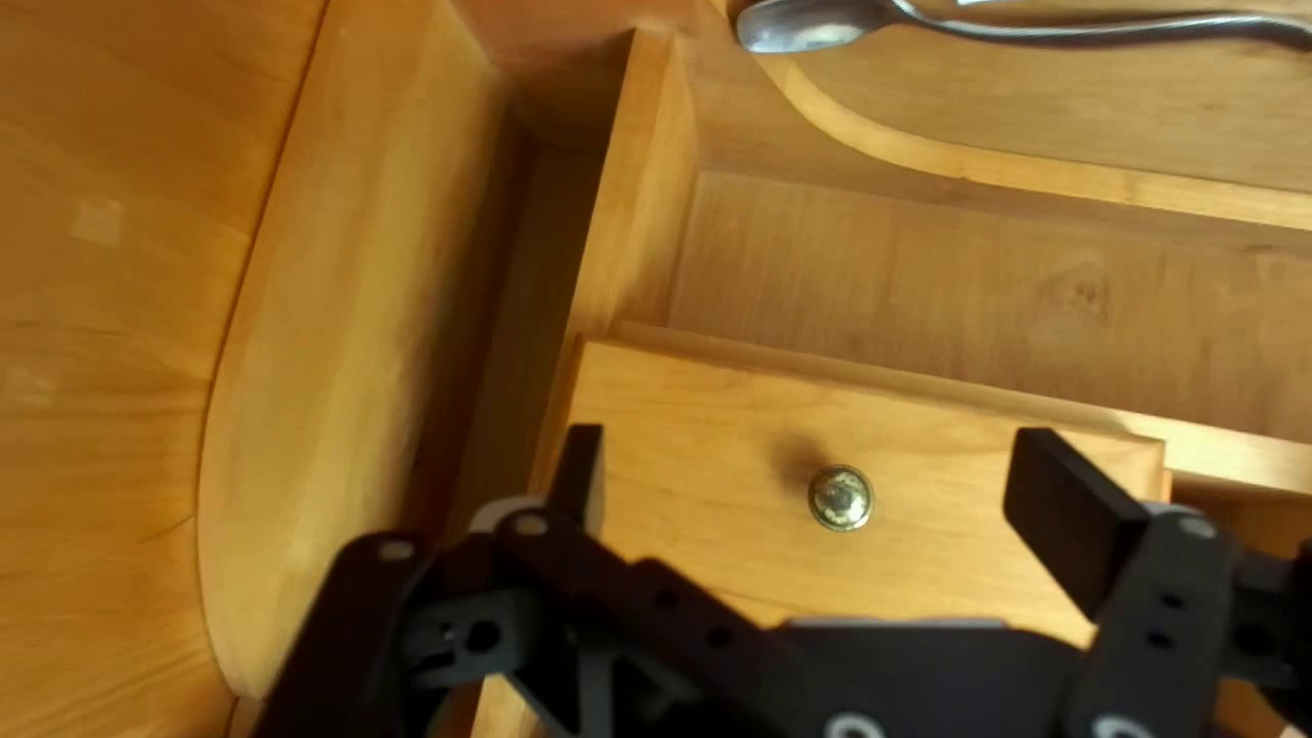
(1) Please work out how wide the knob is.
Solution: 2.0 centimeters.
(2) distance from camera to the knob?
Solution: 23.9 centimeters.
